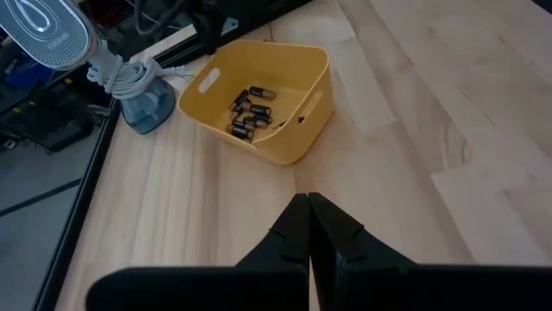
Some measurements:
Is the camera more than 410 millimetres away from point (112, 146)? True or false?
True
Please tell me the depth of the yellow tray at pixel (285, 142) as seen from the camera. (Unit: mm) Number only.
308
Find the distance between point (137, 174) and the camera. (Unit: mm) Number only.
485
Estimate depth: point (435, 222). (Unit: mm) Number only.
255
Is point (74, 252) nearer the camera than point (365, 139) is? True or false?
False
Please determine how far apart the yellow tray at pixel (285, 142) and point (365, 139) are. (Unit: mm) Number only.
100
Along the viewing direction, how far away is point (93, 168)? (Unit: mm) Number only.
536
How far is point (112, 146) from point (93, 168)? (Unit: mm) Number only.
61
